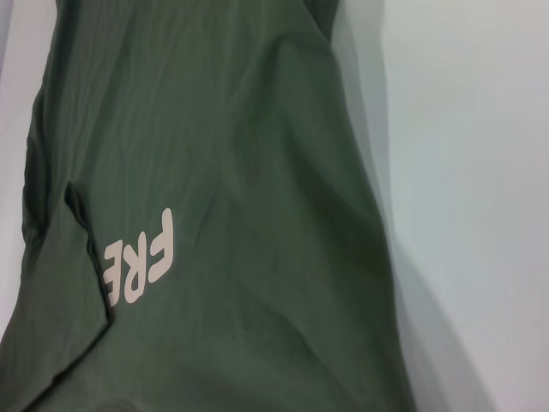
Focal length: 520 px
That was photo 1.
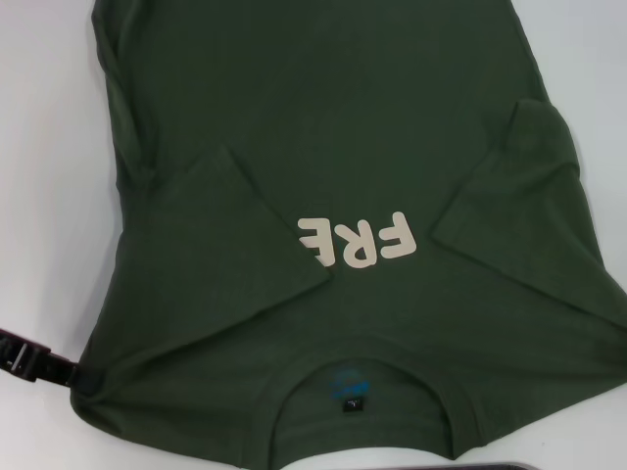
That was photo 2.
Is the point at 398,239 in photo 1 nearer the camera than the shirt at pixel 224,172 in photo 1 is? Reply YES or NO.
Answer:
YES
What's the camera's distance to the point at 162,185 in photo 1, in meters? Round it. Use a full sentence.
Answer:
Measured from the camera, the point at 162,185 in photo 1 is 0.38 m away.
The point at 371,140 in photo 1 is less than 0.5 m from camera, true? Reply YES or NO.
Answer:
YES
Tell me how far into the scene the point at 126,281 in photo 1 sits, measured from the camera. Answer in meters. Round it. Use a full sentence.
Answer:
The depth of the point at 126,281 in photo 1 is 0.39 m.
